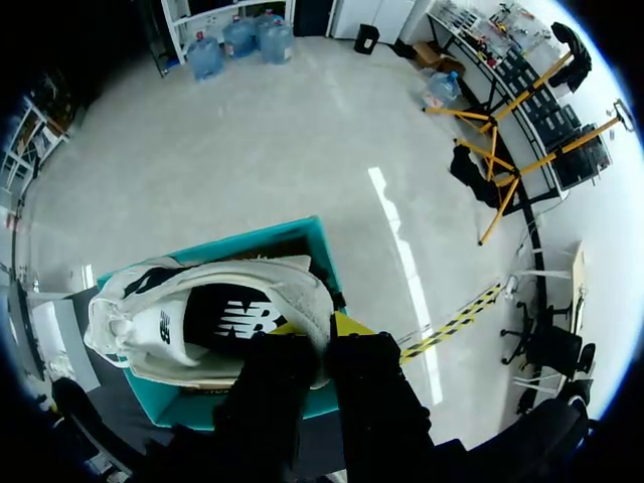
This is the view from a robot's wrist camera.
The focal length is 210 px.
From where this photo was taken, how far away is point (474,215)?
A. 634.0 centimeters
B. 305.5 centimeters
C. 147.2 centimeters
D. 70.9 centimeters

C. 147.2 centimeters

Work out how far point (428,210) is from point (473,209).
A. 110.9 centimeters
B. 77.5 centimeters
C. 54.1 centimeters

C. 54.1 centimeters

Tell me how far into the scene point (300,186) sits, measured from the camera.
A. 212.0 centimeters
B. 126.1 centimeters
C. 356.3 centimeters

B. 126.1 centimeters

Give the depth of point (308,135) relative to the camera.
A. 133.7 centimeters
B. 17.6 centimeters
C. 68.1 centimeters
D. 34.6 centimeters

A. 133.7 centimeters

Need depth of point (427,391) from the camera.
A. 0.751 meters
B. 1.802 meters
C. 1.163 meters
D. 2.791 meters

C. 1.163 meters

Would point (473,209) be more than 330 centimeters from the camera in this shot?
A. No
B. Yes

A. No

